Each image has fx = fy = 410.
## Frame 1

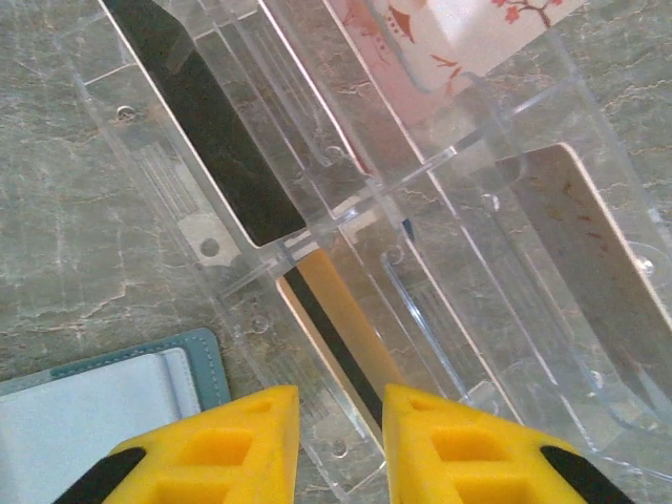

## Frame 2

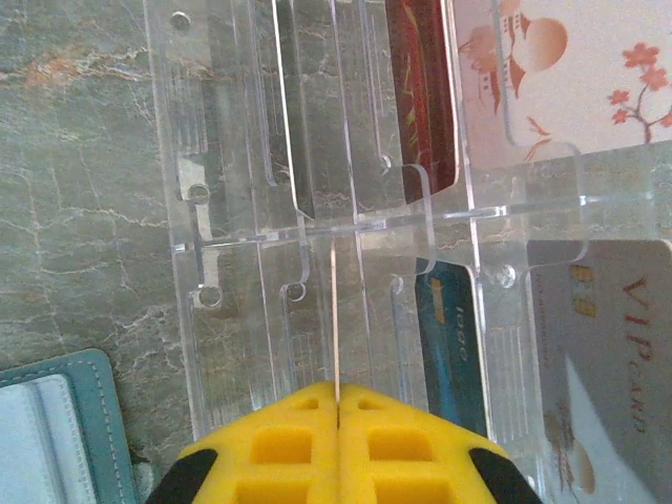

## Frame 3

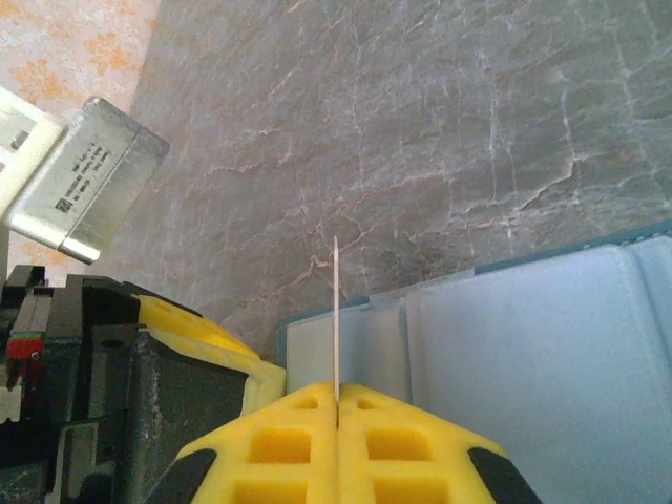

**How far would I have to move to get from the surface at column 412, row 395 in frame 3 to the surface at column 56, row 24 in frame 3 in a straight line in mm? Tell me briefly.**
About 652 mm, straight-line.

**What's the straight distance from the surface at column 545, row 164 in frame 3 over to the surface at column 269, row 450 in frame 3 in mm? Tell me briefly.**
Estimated: 100 mm.

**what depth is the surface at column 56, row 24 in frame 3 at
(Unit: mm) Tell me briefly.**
Roughly 527 mm from the viewpoint.

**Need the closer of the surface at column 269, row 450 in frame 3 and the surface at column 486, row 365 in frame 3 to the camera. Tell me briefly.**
the surface at column 269, row 450 in frame 3

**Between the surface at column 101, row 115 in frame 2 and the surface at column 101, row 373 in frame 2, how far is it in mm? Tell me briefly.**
84 mm or so.

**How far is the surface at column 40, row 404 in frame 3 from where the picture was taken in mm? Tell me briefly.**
Maybe 107 mm.

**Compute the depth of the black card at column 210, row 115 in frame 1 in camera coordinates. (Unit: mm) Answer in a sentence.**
I'd say 169 mm.

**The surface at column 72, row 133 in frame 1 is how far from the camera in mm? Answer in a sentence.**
It's 158 mm away.

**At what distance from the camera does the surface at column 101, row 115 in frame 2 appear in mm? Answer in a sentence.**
It's 136 mm away.

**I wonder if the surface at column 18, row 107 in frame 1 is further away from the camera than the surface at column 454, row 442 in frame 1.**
Yes

